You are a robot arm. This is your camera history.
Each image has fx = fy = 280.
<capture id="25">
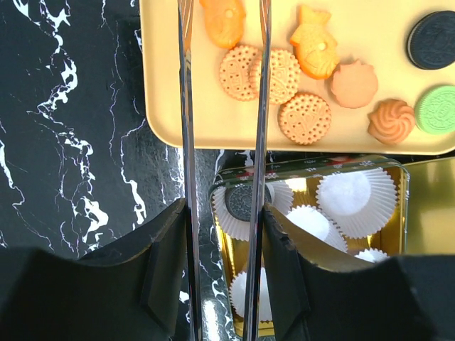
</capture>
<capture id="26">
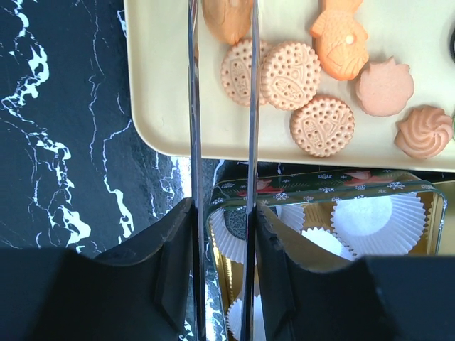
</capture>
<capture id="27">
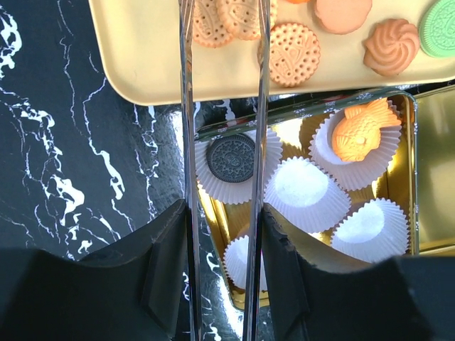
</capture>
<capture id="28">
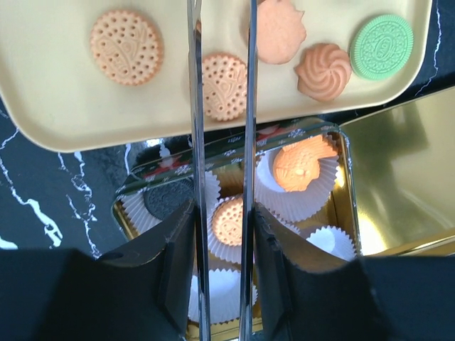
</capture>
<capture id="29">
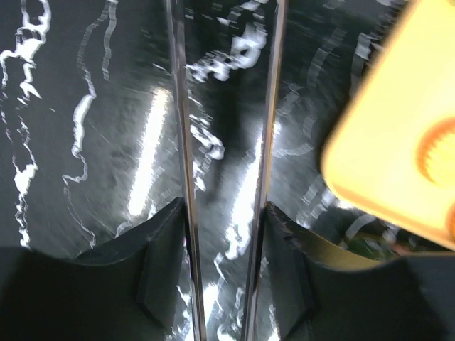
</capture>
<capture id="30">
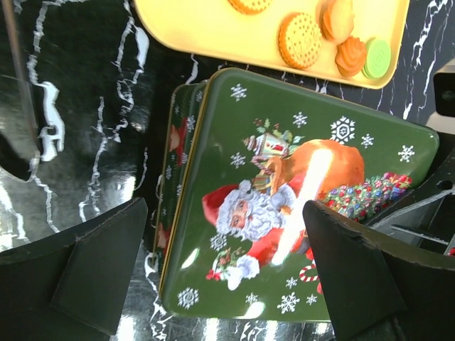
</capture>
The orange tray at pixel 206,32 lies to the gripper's left.
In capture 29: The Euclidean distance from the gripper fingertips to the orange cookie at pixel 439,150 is 168 millimetres.
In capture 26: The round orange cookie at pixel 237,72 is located 109 millimetres from the end effector's fingertips.
